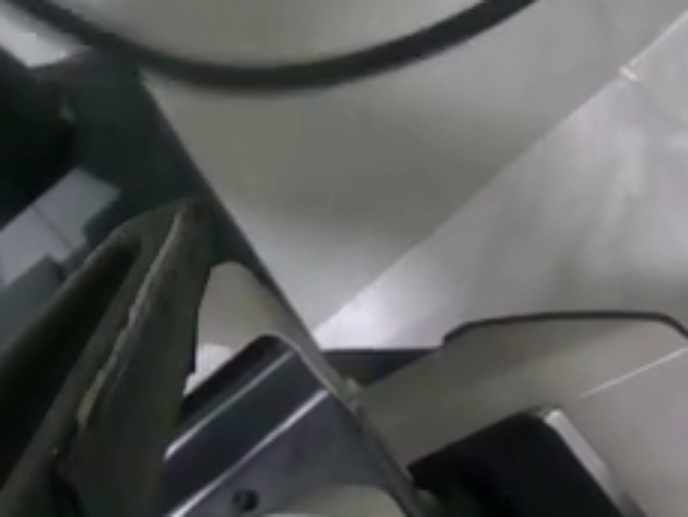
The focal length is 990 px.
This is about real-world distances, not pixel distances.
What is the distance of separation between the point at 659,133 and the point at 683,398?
1.341 ft

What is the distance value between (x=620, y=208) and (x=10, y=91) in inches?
22.82

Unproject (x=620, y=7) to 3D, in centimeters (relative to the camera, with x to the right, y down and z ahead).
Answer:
(25.3, -23.0, 86.6)

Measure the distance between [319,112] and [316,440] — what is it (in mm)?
457

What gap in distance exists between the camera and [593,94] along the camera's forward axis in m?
0.925

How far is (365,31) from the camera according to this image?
0.776m

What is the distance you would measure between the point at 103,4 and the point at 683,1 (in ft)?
1.751

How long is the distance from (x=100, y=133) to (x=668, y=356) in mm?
336

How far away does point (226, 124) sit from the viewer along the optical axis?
0.769 m

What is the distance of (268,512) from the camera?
0.379 metres

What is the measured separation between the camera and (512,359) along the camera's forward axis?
0.608 metres

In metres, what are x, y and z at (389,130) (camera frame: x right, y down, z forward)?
(0.042, -0.109, 0.842)

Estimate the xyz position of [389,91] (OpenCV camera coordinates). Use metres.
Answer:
(0.041, -0.138, 0.822)

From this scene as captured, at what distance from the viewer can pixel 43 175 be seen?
494mm

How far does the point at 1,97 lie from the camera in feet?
1.505

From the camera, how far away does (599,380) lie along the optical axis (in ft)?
1.880

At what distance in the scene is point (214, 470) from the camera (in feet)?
1.292
